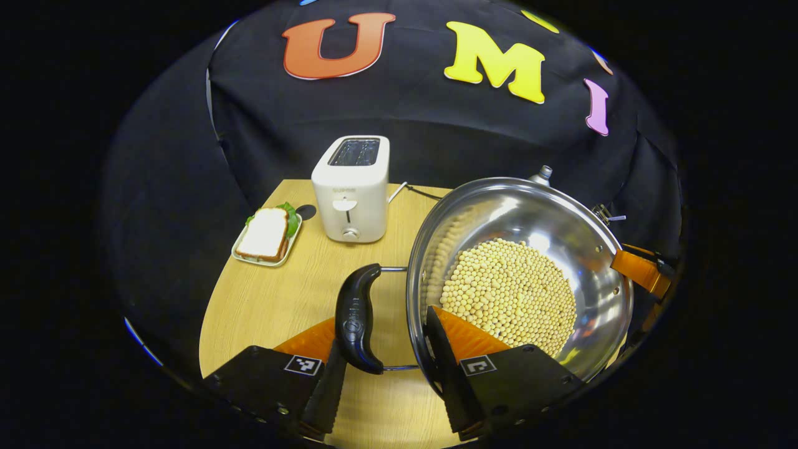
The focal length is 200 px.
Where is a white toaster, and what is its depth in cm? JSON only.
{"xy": [351, 187], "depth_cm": 27.5}
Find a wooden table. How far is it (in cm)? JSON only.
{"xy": [268, 299], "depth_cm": 27.0}
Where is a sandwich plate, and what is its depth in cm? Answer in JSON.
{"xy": [267, 236], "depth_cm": 32.2}
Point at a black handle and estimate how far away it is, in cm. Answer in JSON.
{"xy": [356, 318], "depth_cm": 10.7}
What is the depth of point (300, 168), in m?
0.547
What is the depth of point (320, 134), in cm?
47.8
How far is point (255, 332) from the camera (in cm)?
22.1
